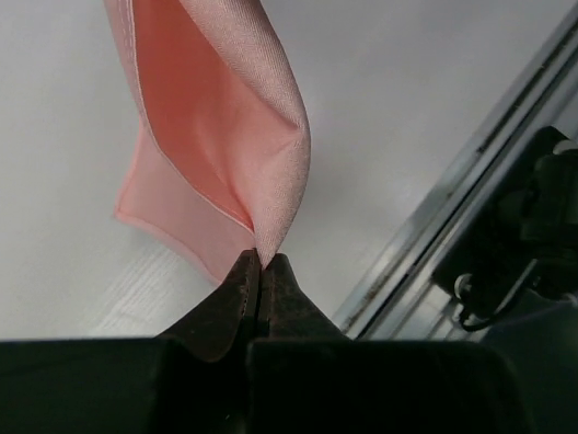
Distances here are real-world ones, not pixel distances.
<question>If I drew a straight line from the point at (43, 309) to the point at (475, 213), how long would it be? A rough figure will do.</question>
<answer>17 inches</answer>
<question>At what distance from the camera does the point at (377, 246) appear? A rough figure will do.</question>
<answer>17 inches</answer>
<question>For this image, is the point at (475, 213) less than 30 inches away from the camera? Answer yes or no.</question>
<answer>Yes</answer>
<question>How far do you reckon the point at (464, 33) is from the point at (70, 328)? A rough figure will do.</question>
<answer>19 inches</answer>
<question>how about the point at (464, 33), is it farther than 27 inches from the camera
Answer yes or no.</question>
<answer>No</answer>
